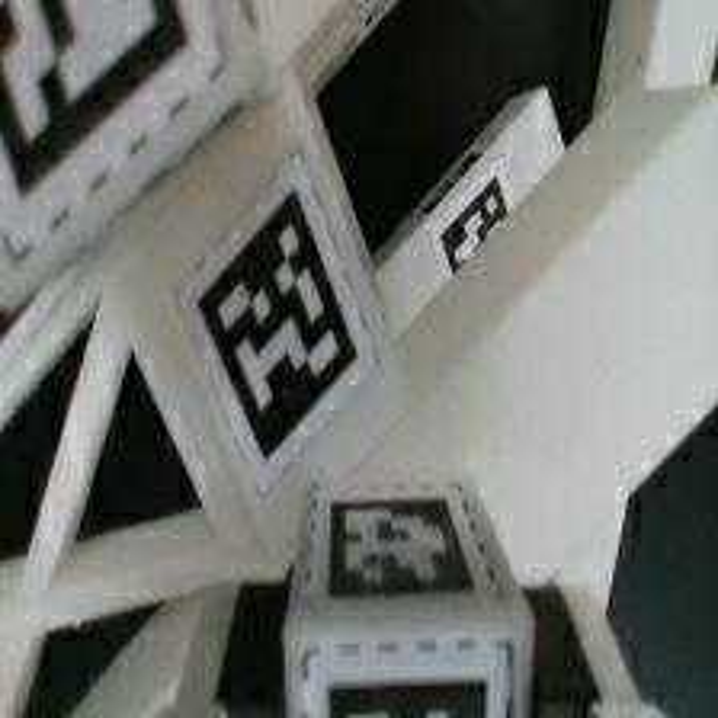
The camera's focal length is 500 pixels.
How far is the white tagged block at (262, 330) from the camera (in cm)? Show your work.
Physical size ~ 2.8 cm
Endpoints: (202, 354), (351, 295)
Apparent size = sqrt((351 - 202)**2 + (354 - 295)**2) = 160 px
Distance = focal length * physical size / apparent size = 500 * 2.8 / 160 = 8.8 cm
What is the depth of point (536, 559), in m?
0.10
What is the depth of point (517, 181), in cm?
16.6
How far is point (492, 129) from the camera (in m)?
0.18
